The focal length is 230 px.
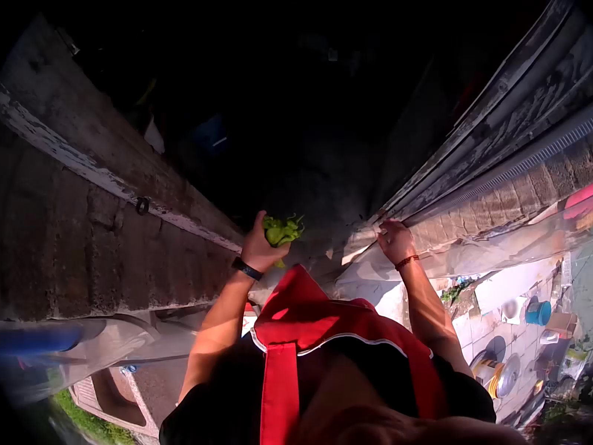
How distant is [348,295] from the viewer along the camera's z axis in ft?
4.344

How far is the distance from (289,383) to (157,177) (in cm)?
32.3

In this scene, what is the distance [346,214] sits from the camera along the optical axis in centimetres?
137.4

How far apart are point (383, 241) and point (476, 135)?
0.381 metres

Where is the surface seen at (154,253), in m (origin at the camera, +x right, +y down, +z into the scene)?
(-0.239, 0.051, 0.323)

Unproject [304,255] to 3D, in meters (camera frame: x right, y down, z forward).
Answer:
(0.047, 0.191, 1.315)

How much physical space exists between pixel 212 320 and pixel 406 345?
0.320 m

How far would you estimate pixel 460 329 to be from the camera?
1.259 metres

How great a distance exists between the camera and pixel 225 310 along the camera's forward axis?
1.233ft

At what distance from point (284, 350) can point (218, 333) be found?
0.550 ft

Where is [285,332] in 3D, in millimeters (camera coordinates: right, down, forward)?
(-16, 145, 274)

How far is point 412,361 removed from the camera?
201mm

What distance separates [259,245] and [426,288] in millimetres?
358

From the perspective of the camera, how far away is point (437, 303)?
37.9cm

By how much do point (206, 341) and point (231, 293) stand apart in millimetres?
103

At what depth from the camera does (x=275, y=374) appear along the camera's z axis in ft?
0.646

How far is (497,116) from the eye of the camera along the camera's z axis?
317mm

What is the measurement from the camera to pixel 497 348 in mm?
1105
